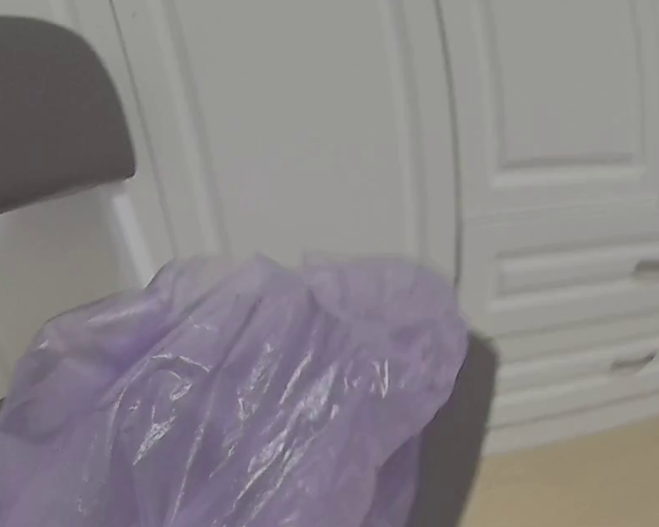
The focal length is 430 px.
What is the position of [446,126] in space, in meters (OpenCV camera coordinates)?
(0.161, -0.182, 0.605)

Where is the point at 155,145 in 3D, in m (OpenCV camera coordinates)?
(-0.214, -0.161, 0.533)

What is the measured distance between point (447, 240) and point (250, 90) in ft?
1.102

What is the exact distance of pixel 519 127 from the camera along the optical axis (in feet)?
2.052

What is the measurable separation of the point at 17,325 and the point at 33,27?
0.445 meters

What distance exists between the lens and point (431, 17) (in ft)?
1.836

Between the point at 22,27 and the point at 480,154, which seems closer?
the point at 22,27

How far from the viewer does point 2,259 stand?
1.698ft

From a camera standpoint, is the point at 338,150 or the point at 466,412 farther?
the point at 338,150

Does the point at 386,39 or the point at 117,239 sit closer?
the point at 117,239

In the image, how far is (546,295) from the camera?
2.323 ft

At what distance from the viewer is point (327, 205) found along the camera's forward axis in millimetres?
604

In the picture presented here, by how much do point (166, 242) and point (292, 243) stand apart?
6.87 inches

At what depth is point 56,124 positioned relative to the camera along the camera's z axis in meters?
0.373

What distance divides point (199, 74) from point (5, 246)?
372mm

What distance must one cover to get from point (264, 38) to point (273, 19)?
0.027m

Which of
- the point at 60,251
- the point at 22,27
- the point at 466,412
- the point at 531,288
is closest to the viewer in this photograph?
the point at 466,412

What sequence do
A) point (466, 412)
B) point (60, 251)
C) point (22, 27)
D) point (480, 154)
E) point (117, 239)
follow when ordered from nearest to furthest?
point (466, 412)
point (22, 27)
point (117, 239)
point (60, 251)
point (480, 154)

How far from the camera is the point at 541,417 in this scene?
79.7 centimetres

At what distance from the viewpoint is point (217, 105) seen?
0.538 m

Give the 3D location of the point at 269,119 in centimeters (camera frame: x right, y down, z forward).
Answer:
(-6.9, -18.6, 55.7)

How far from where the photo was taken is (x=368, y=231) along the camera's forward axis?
62.5 centimetres

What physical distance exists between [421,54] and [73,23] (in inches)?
17.32
